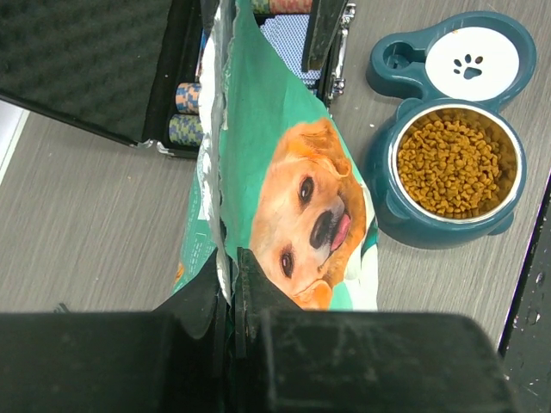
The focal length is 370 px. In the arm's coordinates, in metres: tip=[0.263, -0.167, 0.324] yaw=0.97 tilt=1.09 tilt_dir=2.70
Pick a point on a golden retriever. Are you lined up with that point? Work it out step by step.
Golden retriever: pixel (309, 221)
Spot straight below the gripper: (310, 272)
Error right in the image ≈ 0.028 m
Error up in the image ≈ 0.019 m
Image right, in the arm's axes = (cos(yaw), sin(yaw)) = (cos(0.97), sin(0.97)) = (0.565, 0.825)
Image up, in the arm's axes = (-sin(yaw), cos(yaw)) = (-0.825, 0.565)
Move = error right × image right + error up × image up = 0.028 × (0.565, 0.825) + 0.019 × (-0.825, 0.565) = (0.000, 0.034) m
Goal = tip + move = (0.263, -0.167) + (0.000, 0.034) = (0.263, -0.133) m
Distance to move = √(0.000² + 0.034²) = 0.034 m
Lined up (within 0.02 m)? 0.034 ≥ 0.02, so no
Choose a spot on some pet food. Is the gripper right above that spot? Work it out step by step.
Pet food: pixel (448, 154)
Spot straight below the gripper: (310, 272)
Error right in the image ≈ 0.145 m
Error up in the image ≈ 0.110 m
Image right, in the arm's axes = (cos(yaw), sin(yaw)) = (cos(0.97), sin(0.97)) = (0.565, 0.825)
Image up, in the arm's axes = (-sin(yaw), cos(yaw)) = (-0.825, 0.565)
Move = error right × image right + error up × image up = 0.145 × (0.565, 0.825) + 0.110 × (-0.825, 0.565) = (-0.009, 0.182) m
Goal = tip + move = (0.263, -0.167) + (-0.009, 0.182) = (0.254, 0.015) m
Distance to move = √((-0.009)² + 0.182²) = 0.182 m
Lined up (within 0.02 m)? 0.182 ≥ 0.02, so no
